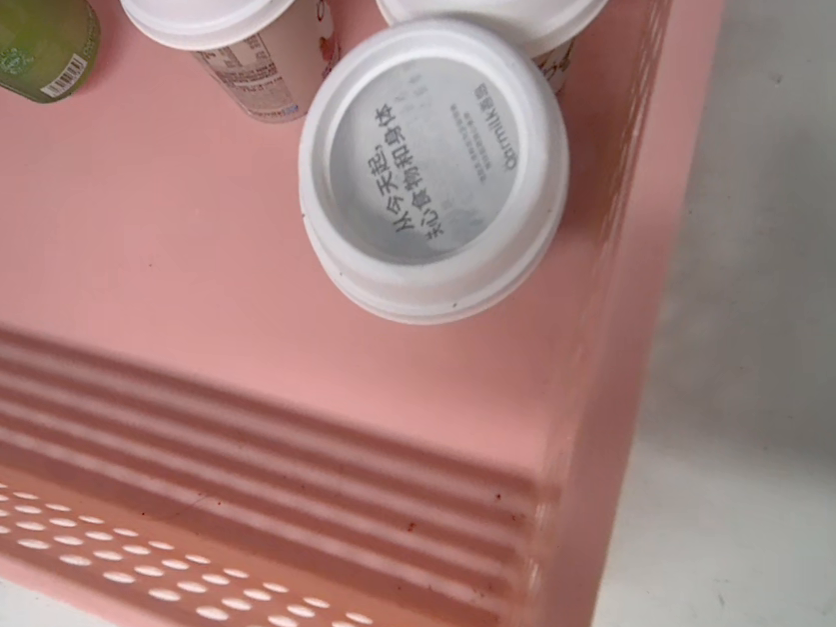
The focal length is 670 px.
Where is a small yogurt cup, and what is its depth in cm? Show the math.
Location: (430, 135)
Edge pixels: (300, 171), (567, 171)
Size in the image = 567 − 300 = 267 px
True size ≈ 6.8 cm
Distance from the camera = focal length × true size / size in the image = 670 × 6.8 / 267 = 17.1 cm
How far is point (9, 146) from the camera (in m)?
0.304
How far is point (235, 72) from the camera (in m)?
0.233
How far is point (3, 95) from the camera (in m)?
0.309
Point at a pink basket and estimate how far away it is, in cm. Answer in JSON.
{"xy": [11, 327], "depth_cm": 28.8}
